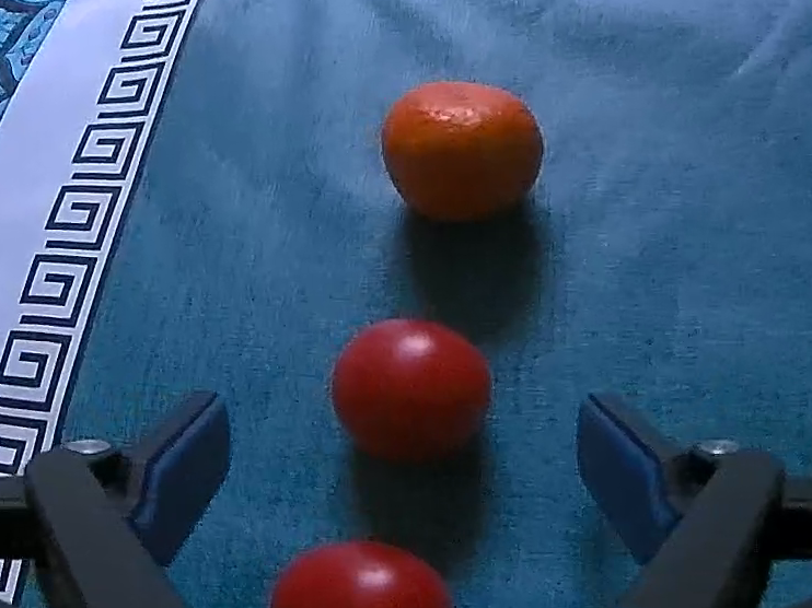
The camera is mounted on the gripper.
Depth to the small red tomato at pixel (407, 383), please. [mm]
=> 161
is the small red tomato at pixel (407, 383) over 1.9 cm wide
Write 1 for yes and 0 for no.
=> 1
